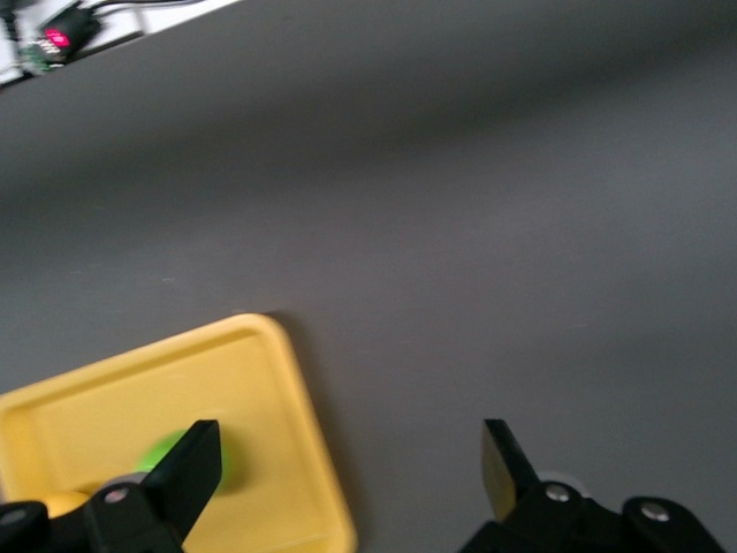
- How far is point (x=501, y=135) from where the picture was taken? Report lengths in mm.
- 425 mm.
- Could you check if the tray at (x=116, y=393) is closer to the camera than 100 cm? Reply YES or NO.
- YES.
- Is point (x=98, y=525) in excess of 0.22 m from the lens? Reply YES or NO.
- NO.
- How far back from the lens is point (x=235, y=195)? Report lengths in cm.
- 44.7 cm.
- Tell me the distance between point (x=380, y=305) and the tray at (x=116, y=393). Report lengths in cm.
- 29.2 cm.
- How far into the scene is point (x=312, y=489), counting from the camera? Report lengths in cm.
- 44.5 cm.
